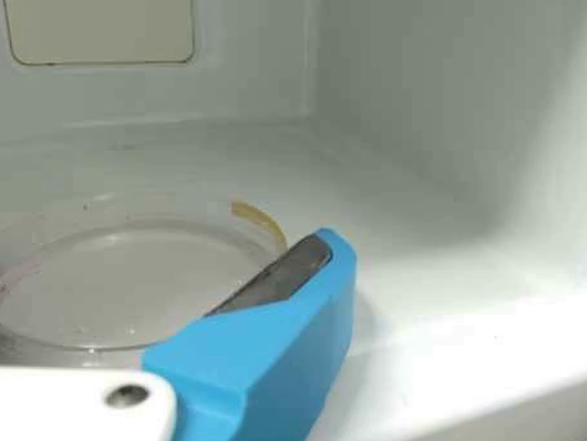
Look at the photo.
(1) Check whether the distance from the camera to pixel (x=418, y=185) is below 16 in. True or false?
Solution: true
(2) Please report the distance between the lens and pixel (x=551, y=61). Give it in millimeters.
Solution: 208 mm
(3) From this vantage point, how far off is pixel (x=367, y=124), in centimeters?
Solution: 33.5 cm
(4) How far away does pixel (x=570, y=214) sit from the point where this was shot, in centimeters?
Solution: 20.9 cm
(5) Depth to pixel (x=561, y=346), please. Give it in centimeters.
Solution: 18.0 cm
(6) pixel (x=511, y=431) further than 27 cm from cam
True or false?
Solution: false
